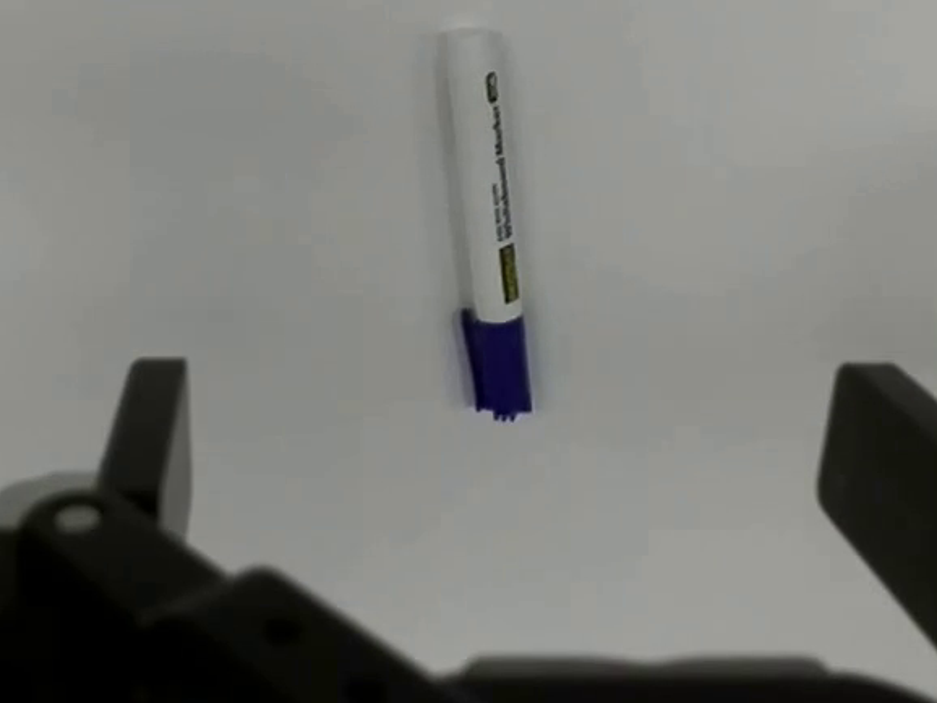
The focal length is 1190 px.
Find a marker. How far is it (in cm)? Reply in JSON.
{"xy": [469, 49], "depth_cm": 36.5}
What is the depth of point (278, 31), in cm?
37.2
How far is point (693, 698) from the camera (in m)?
0.093
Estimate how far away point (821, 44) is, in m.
0.371
